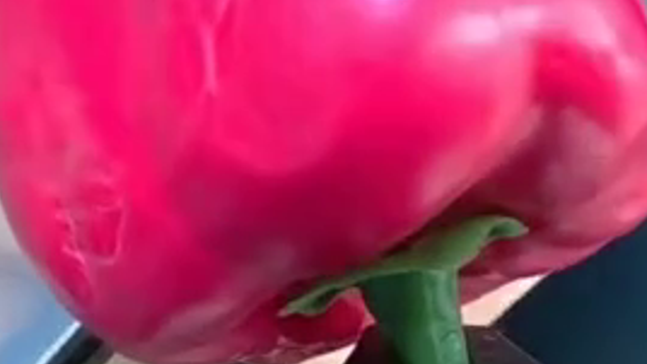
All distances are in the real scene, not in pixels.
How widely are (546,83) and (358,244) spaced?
0.96 inches

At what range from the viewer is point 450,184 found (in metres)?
0.08

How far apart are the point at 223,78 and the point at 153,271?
22 mm

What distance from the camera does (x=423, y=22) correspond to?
0.232 ft

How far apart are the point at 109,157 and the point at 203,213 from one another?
0.045 feet

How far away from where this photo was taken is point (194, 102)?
0.08m

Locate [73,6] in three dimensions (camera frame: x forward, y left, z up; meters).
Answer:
(0.089, 0.027, 0.019)

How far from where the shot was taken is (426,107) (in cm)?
7.1

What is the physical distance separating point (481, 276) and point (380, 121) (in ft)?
0.11

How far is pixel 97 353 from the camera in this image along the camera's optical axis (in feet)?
0.89

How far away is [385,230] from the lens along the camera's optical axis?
0.251ft

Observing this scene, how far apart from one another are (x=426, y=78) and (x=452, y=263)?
2.7cm

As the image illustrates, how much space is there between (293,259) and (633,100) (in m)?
0.04

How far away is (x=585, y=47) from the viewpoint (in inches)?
3.01

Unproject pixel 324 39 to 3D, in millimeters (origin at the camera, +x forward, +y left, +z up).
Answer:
(72, 0, 13)

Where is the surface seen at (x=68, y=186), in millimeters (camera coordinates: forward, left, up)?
(89, 28, -1)

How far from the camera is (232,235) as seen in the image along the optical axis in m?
0.08

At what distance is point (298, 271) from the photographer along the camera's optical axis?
0.266 ft
